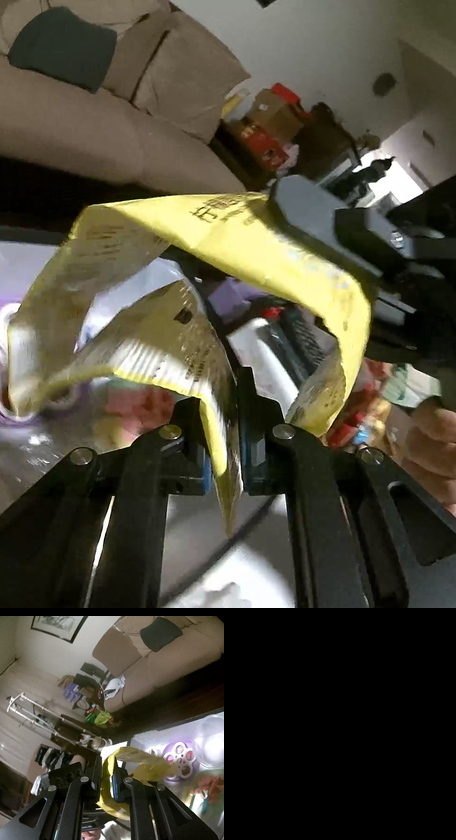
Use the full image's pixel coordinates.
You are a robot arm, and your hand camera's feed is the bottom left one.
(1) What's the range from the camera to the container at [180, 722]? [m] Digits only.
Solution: 0.224
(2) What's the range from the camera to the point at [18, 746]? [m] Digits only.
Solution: 1.179
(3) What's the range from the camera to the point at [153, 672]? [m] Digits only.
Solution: 0.667
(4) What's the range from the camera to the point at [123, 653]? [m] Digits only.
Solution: 1.007
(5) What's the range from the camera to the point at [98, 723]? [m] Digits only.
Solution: 1.522
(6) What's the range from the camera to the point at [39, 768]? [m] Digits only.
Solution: 1.211
